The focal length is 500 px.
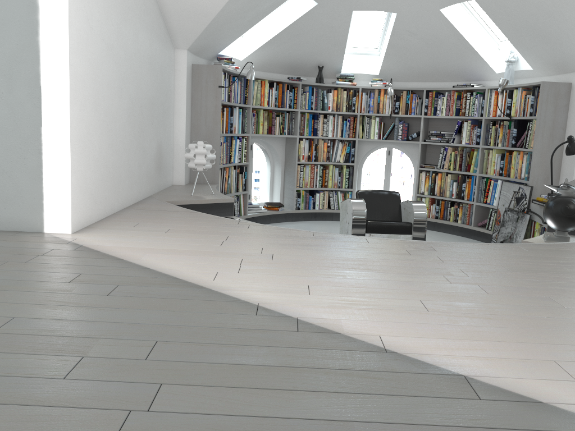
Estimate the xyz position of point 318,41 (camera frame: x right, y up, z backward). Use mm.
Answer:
(421, 2195, -6852)

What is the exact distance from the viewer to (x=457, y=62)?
6.84 metres

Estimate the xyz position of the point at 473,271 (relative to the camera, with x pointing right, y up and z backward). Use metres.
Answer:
(0.98, -0.37, -2.61)

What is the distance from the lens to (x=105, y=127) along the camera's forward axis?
3.48 metres

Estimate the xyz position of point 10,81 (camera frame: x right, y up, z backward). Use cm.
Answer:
(-160, 69, -287)

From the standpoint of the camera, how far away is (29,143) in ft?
9.60

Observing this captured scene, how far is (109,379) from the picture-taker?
135cm

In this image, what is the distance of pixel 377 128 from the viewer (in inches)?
296

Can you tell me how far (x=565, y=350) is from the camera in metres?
1.68

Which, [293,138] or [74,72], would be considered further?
[293,138]

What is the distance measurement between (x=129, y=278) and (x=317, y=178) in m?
5.50

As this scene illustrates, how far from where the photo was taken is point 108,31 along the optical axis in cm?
343

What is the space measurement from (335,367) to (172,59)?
14.7 ft

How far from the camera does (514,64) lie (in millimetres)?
6316

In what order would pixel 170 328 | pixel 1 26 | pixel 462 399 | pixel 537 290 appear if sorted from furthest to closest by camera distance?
pixel 1 26
pixel 537 290
pixel 170 328
pixel 462 399

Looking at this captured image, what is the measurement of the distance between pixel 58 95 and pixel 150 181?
1.82 m

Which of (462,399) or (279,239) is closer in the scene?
(462,399)

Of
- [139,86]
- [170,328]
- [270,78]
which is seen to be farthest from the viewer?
[270,78]

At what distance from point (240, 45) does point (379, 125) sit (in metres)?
2.40

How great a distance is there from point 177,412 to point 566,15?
200 inches

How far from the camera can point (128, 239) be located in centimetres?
294

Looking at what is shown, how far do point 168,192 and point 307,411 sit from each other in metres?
3.99

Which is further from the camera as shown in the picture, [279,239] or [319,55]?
[319,55]
